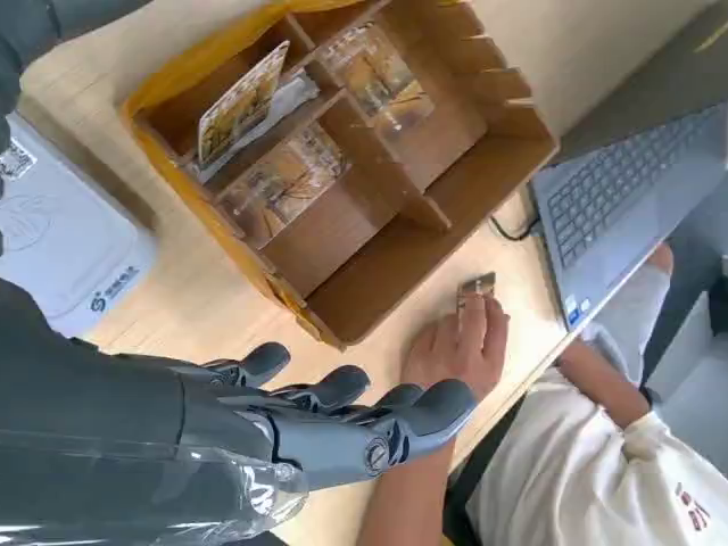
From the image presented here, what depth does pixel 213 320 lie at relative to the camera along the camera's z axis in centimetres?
38.4

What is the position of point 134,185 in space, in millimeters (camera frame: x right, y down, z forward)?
(-151, -57, 313)

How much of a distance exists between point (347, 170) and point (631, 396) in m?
0.839

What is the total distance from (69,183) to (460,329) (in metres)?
0.365

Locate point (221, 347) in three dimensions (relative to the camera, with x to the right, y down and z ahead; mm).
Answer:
(-117, 61, 395)

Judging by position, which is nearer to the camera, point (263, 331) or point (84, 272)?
point (84, 272)

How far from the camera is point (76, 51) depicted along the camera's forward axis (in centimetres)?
26.6

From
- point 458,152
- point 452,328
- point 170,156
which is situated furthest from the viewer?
point 452,328

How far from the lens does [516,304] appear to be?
1.924ft

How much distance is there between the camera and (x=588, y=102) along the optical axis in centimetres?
54.6

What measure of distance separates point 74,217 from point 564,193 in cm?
46.8

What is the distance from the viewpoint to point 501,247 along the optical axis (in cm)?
53.5

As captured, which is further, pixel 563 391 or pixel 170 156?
pixel 563 391

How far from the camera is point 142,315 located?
35.0cm

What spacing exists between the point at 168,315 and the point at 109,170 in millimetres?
116

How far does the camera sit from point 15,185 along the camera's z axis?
257 millimetres

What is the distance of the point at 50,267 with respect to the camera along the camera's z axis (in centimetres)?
27.9

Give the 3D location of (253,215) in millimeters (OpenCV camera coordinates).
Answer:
(-72, -37, 312)

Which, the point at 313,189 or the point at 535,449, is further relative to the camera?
the point at 535,449

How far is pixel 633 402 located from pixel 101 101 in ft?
3.224

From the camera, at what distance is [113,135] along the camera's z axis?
294 millimetres

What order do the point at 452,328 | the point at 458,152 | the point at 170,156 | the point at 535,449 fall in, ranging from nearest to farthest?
the point at 170,156 < the point at 458,152 < the point at 452,328 < the point at 535,449
